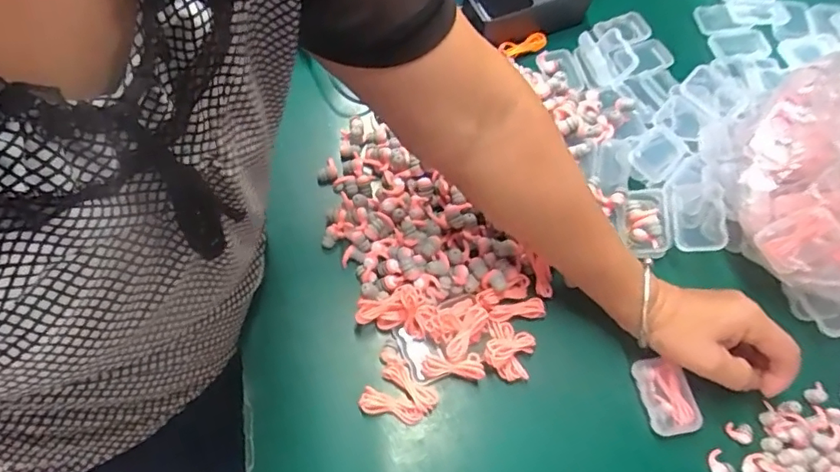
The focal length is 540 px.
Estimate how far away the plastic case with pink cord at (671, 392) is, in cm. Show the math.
Endpoints: (653, 357), (681, 434)
Actual span ≈ 6.3 cm
Span in pixels = sqrt((681 - 653)^2 + (434 - 357)^2) = 82 px
Distance from the camera = focal length * actual span / span in pixels = 540 * 6.3 / 82 = 41.5 cm
